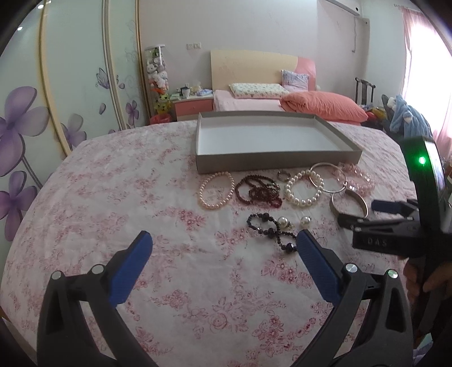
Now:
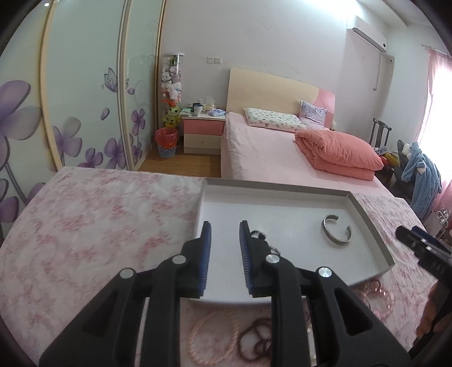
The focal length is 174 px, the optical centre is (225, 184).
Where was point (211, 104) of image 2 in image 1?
[197, 86]
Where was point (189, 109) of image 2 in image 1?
[178, 93]
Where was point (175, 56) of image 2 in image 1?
[156, 48]
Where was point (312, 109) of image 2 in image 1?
[294, 76]
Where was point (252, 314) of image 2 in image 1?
[245, 175]
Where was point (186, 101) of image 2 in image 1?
[174, 87]
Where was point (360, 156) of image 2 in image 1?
[343, 109]
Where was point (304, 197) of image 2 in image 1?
[277, 119]
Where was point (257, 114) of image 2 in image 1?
[241, 87]
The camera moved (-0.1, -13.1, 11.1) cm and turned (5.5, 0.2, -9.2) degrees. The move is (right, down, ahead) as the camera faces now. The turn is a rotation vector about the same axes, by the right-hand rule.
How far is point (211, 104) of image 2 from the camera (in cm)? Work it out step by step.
Match in image 1: (197, 86)
Lens distortion: too large to triangulate
Depth by eye: about 187.1 cm
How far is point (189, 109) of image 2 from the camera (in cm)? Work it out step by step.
Match in image 1: (178, 93)
Lens distortion: too large to triangulate
Depth by eye: about 185.8 cm
